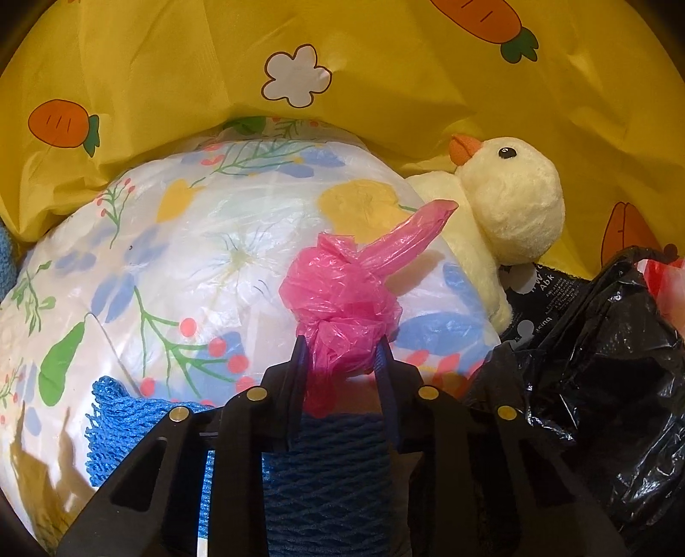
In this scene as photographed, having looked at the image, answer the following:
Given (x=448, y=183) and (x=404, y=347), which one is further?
(x=448, y=183)

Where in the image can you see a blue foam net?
(141, 411)

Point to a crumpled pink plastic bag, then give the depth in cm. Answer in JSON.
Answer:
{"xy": [342, 291], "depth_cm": 11.4}

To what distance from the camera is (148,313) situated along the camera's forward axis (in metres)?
0.144

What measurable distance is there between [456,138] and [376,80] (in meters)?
0.108

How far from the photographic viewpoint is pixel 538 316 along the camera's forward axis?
31.0 centimetres

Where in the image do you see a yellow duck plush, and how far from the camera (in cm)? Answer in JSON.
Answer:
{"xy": [509, 205], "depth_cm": 19.5}

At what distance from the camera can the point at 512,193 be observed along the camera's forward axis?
0.626ft

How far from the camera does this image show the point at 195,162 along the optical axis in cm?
24.0

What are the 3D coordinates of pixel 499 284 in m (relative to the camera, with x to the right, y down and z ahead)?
(0.182, 0.005, 0.264)

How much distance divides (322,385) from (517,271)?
324 mm

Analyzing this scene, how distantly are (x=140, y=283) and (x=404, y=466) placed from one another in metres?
0.209

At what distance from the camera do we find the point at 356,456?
85 millimetres

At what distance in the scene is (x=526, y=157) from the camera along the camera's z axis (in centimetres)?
18.7

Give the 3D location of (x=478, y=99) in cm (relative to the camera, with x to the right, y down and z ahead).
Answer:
(18.7, -24.8, 26.2)

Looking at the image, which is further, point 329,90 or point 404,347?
point 329,90

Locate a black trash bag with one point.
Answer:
[600, 364]

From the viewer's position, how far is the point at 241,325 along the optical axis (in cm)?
13.9

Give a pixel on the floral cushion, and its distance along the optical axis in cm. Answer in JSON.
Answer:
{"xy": [171, 256], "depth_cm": 17.1}

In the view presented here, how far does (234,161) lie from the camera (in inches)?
9.28

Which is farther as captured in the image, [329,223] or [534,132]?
[534,132]

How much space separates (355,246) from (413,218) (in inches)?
1.21
